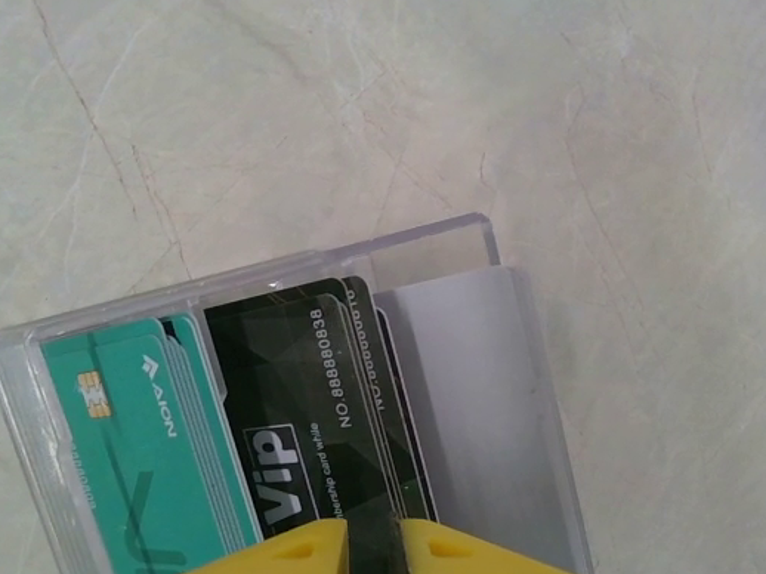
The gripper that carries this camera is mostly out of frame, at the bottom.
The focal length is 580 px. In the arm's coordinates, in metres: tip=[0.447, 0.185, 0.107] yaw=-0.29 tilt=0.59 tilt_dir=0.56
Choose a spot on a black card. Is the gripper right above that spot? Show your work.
Black card: at (312, 403)
Going straight down, the gripper lands at: (302, 487)
Offset right in the picture ≈ 0.003 m
Offset up in the picture ≈ 0.019 m
Picture right, in the arm's axes = (cos(yaw), sin(yaw)) = (cos(-0.29), sin(-0.29)) = (0.958, -0.286)
Picture up, in the arm's axes = (-sin(yaw), cos(yaw)) = (0.286, 0.958)
Move = offset right * picture right + offset up * picture up = 0.003 * (0.958, -0.286) + 0.019 * (0.286, 0.958) = (0.008, 0.017) m
New position = tip + move = (0.447, 0.185) + (0.008, 0.017) = (0.455, 0.202) m
Distance to move = sqrt(0.008^2 + 0.017^2) = 0.019 m
Lined up (within 0.02 m)? 0.019 < 0.02, so yes
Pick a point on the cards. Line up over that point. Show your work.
Cards: at (133, 448)
Going straight down, the gripper lands at: (302, 487)
Offset right in the picture ≈ -0.034 m
Offset up in the picture ≈ 0.009 m
Picture right, in the arm's axes = (cos(yaw), sin(yaw)) = (cos(-0.29), sin(-0.29)) = (0.958, -0.286)
Picture up, in the arm's axes = (-sin(yaw), cos(yaw)) = (0.286, 0.958)
Move = offset right * picture right + offset up * picture up = -0.034 * (0.958, -0.286) + 0.009 * (0.286, 0.958) = (-0.030, 0.018) m
New position = tip + move = (0.447, 0.185) + (-0.030, 0.018) = (0.417, 0.203) m
Distance to move = sqrt((-0.030)^2 + 0.018^2) = 0.035 m
Lined up already (within 0.02 m)? 0.035 >= 0.02, so no
